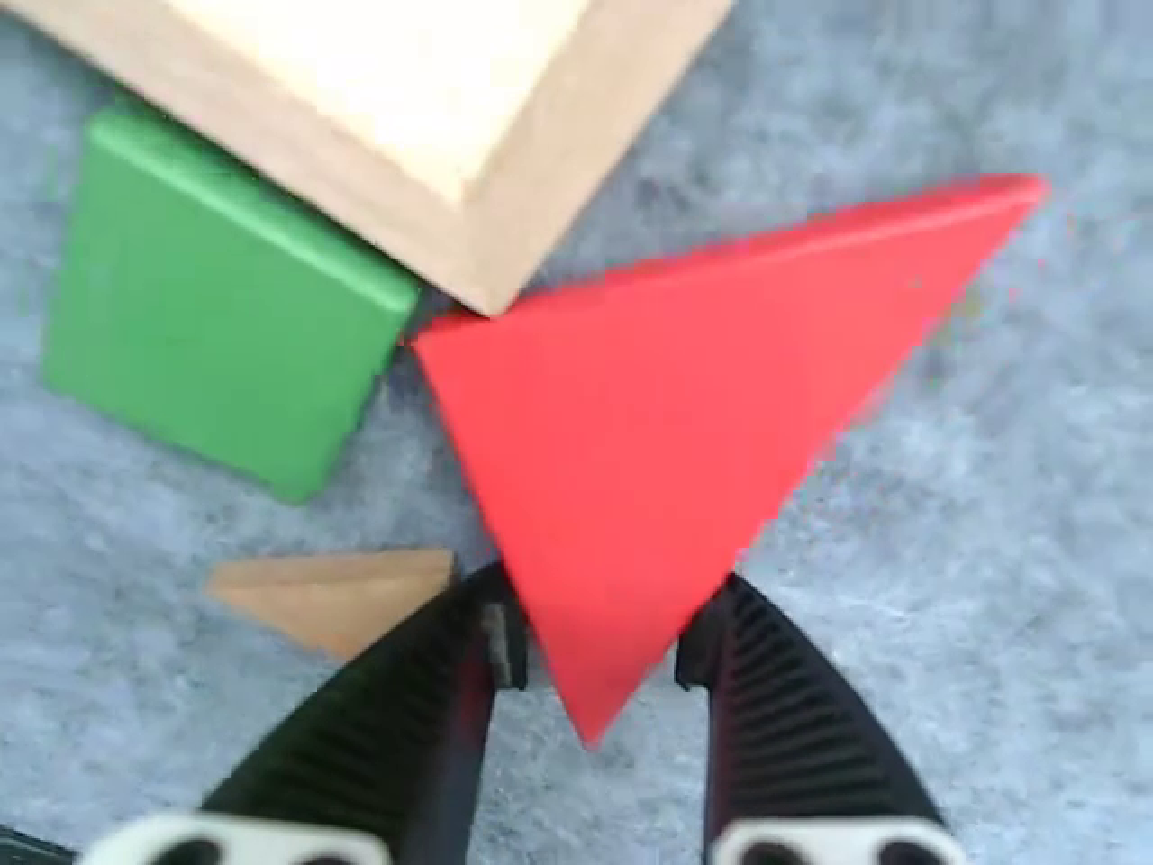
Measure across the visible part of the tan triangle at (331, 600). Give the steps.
True span ≈ 1.6 cm
Edges: (329, 556), (335, 657)
Apparent span = √((335 − 329)² + (657 − 556)²) = 101 px
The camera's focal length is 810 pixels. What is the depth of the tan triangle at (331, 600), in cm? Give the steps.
Depth = focal length × true span ÷ apparent span = 810 × 1.6 ÷ 101 = 12.8 cm
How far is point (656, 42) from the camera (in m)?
0.08
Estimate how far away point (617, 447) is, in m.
0.10
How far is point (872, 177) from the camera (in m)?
0.09
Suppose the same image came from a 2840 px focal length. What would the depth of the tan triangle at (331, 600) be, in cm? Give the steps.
Depth = focal length × true span ÷ apparent span = 2840 × 1.6 ÷ 101 = 45.0 cm
